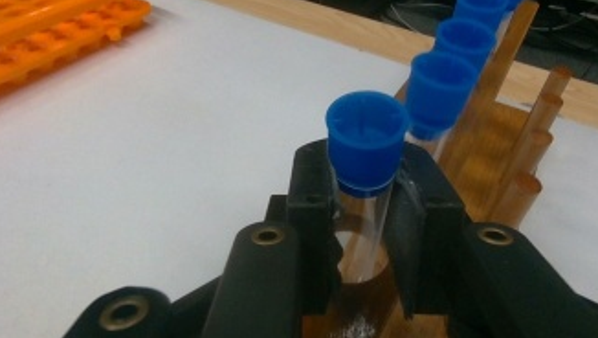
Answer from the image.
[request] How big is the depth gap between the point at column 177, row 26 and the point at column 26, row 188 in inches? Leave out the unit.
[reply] 5.5
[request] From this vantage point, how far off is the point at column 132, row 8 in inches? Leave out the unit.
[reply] 14.4
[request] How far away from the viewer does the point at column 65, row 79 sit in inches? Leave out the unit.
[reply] 12.8
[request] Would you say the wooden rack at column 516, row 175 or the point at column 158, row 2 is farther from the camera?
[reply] point at column 158, row 2
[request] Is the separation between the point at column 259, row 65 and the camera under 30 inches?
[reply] Yes
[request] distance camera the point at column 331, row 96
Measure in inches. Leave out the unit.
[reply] 11.7
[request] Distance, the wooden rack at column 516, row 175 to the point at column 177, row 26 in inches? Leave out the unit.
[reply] 13.5
